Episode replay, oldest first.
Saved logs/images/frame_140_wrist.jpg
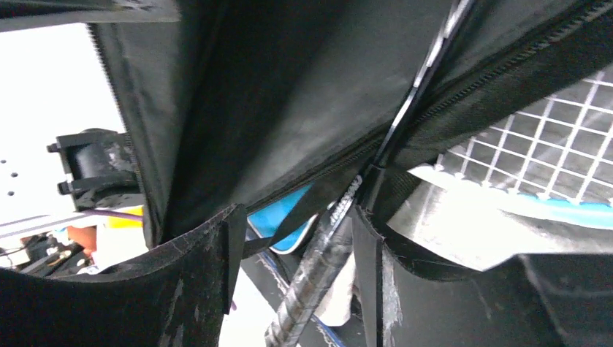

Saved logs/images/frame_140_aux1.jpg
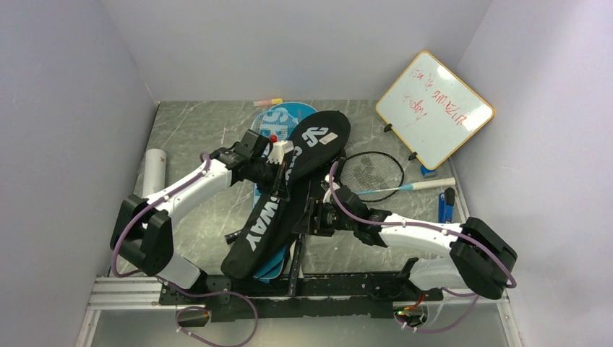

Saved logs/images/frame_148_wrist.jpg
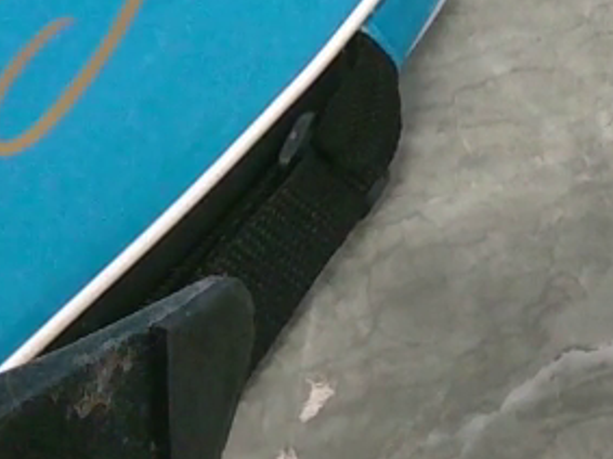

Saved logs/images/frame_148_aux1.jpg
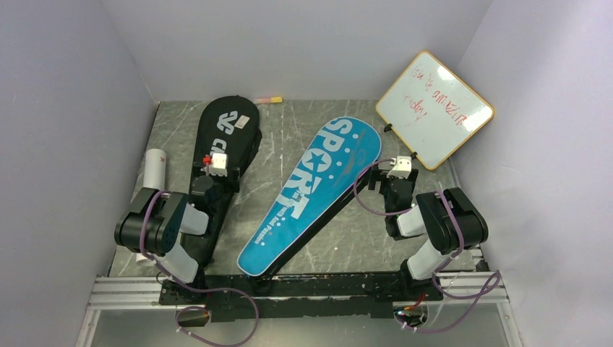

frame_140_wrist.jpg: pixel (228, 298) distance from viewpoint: 12 cm
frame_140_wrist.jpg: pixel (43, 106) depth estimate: 55 cm
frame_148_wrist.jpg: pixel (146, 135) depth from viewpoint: 19 cm
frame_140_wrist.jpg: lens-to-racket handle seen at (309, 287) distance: 19 cm
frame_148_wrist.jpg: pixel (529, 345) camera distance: 19 cm
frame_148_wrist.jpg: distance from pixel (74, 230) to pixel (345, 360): 6 cm
